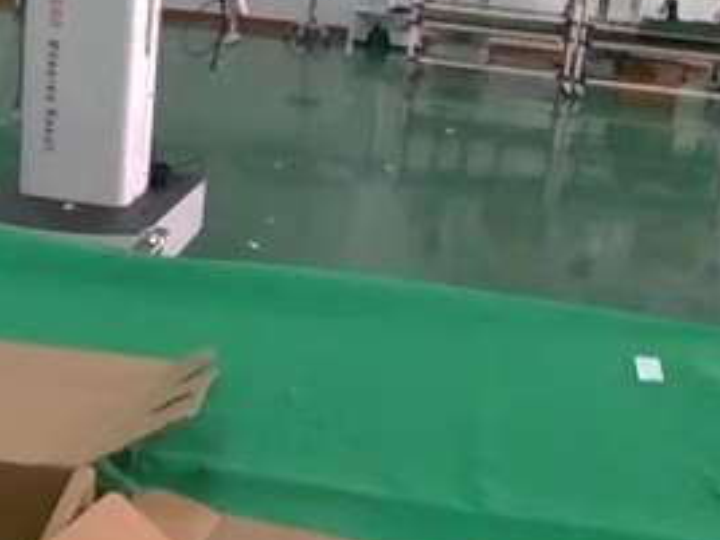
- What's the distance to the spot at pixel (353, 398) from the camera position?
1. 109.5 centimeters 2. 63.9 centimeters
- 2
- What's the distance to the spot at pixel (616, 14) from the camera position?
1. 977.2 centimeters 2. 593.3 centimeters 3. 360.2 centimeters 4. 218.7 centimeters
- 2
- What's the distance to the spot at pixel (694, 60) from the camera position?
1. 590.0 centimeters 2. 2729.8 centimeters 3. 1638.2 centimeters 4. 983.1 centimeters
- 1
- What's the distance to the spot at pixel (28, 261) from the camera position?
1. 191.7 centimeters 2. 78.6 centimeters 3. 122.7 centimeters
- 2
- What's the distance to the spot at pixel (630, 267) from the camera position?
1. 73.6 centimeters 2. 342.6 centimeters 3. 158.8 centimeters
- 2
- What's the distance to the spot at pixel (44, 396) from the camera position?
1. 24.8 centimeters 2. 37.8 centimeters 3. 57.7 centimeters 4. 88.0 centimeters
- 3
